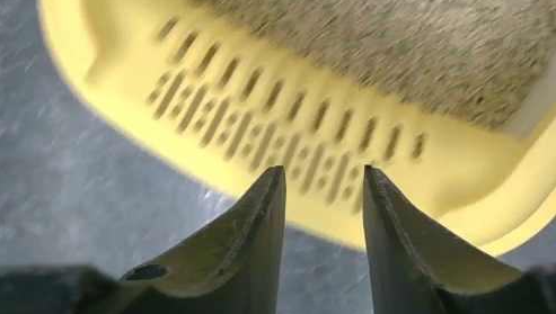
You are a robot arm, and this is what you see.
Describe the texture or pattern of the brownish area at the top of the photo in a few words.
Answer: Fine, grainy speckles
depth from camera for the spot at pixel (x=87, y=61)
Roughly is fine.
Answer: Around 9 inches.
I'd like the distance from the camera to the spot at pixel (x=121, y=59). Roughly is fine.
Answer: Around 9 inches.
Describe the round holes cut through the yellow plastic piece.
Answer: The holes in the yellow plastic piece are elongated slots, not round.
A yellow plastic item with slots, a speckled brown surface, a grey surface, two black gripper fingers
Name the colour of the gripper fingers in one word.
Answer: Black
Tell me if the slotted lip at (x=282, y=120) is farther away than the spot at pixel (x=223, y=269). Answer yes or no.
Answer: Yes.
